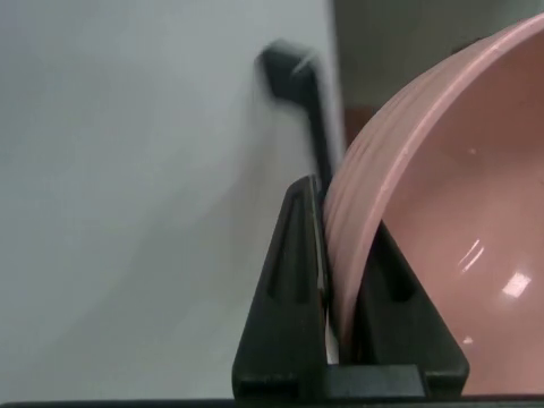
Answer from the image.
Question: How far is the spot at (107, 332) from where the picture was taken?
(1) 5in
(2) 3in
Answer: 1

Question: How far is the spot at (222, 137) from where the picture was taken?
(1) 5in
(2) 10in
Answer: 1

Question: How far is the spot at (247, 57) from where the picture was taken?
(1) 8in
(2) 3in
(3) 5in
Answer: 3

